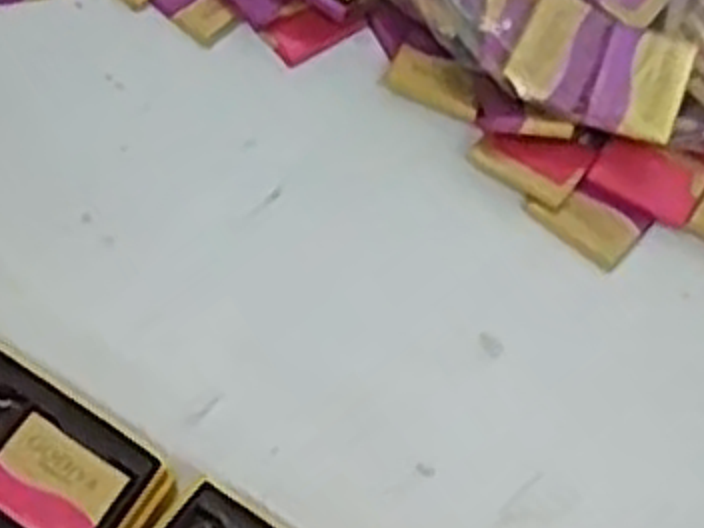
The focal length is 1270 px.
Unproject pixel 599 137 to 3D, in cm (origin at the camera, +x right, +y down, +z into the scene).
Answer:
(9.3, -4.8, 49.8)

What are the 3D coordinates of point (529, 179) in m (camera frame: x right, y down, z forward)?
(0.067, -0.032, 0.495)

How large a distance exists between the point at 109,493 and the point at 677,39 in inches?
10.37

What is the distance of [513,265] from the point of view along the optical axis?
19.05 inches

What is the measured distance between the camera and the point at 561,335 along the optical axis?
472 mm

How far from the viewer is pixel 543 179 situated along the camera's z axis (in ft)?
1.62

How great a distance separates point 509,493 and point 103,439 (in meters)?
0.14

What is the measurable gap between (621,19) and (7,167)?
239mm

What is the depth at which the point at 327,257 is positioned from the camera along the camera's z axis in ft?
1.55

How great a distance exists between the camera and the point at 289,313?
1.498ft

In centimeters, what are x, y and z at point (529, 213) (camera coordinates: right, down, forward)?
(6.6, -1.9, 49.3)

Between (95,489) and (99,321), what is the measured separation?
8.1 cm

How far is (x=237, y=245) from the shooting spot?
468mm

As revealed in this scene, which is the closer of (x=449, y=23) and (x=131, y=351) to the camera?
(x=131, y=351)

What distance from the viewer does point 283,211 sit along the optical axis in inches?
18.95

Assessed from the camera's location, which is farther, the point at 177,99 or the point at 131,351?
the point at 177,99

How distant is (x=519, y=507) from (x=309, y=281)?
10.7cm

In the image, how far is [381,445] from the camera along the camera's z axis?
0.44 m

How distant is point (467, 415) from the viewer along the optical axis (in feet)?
1.48

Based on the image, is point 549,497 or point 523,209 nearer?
point 549,497

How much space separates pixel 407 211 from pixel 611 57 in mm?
95
